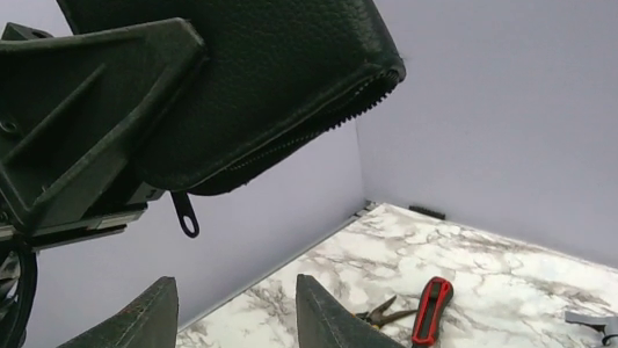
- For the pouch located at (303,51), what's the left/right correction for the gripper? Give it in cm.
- right by 1.9cm
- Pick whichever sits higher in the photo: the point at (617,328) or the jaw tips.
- the jaw tips
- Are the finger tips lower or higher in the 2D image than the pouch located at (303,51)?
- lower
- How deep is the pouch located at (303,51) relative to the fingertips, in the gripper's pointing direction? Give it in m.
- approximately 0.026m
